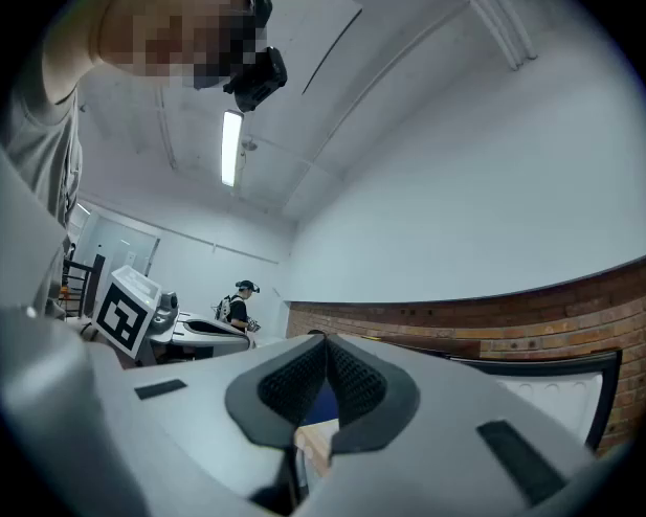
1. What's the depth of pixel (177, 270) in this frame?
2.13 m
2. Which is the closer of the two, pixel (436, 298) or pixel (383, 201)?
pixel (436, 298)
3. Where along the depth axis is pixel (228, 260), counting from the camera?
2.62 m
